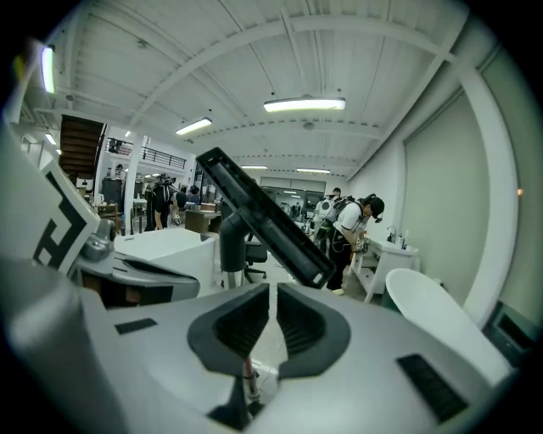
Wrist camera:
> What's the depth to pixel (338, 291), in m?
Approximately 1.517 m.
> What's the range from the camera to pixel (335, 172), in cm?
Approximately 429.1 cm.
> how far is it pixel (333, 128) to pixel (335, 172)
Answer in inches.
Approximately 95.5 in.
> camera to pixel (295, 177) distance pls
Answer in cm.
Approximately 466.6 cm.
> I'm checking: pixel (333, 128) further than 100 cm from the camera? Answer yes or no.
Yes.
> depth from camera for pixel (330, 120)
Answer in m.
Approximately 2.100 m.
